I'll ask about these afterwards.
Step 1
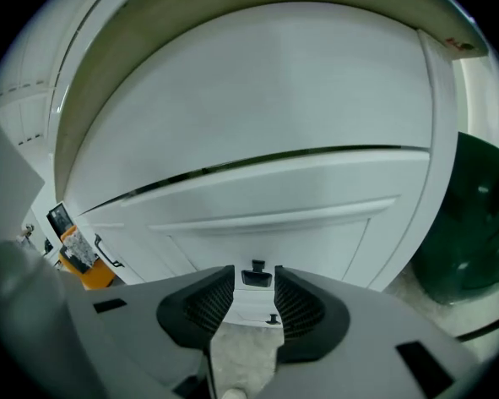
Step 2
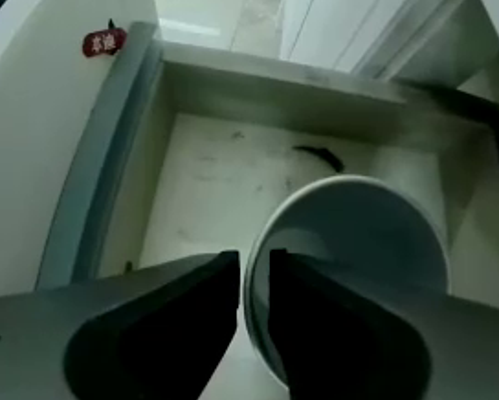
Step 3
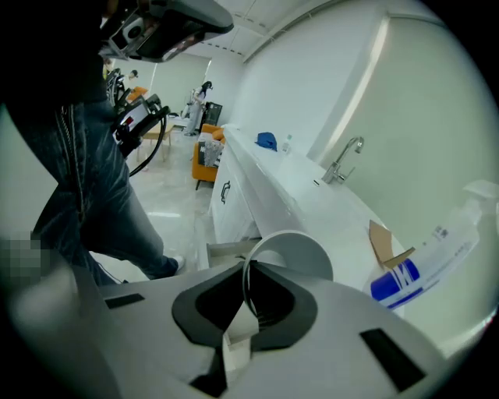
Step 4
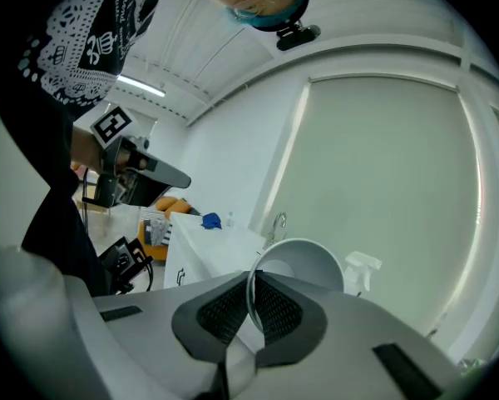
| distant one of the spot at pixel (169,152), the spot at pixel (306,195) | The spot at pixel (169,152) |
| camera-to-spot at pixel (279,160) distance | 98.0 centimetres |
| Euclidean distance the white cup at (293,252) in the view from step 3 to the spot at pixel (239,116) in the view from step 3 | 267.3 centimetres |
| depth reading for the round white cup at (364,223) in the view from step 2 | 12.5 centimetres |
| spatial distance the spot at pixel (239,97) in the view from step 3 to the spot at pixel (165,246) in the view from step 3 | 331.8 centimetres |
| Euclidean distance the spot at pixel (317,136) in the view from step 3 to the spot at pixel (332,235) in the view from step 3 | 70.4 centimetres |
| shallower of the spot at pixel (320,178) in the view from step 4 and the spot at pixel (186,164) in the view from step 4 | The spot at pixel (320,178) in the view from step 4 |
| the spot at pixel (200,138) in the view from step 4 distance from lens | 233.4 centimetres |
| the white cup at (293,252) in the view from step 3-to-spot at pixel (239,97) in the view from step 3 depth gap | 212.0 centimetres |
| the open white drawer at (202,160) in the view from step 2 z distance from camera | 18.4 centimetres |
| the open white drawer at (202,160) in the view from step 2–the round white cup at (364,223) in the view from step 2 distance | 11.0 centimetres |
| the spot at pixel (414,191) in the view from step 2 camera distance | 19.3 centimetres |
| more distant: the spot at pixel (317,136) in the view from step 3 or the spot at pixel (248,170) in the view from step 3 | The spot at pixel (317,136) in the view from step 3 |
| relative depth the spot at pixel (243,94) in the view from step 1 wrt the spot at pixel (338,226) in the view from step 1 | -3.6 centimetres |
